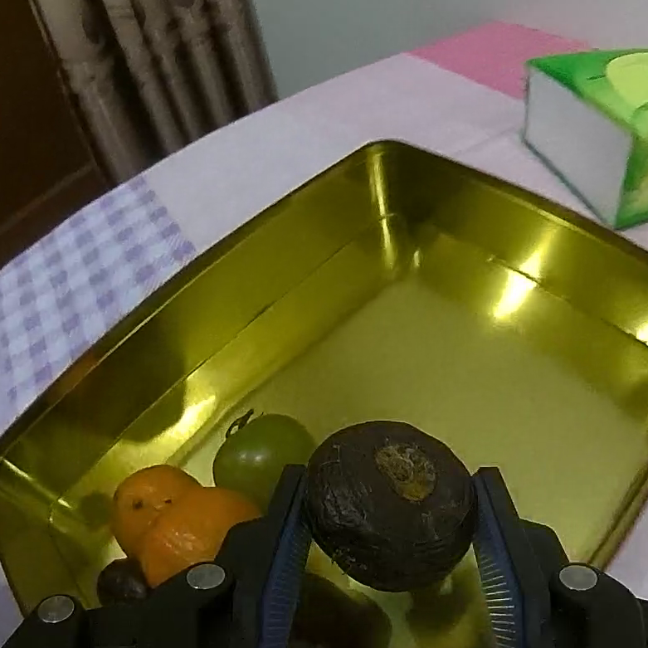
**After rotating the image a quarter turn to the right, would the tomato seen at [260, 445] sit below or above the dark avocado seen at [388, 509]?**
Above.

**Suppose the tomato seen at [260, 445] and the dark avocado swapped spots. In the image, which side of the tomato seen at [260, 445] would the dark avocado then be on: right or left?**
Left.

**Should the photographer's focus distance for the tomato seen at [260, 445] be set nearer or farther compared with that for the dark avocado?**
Farther.

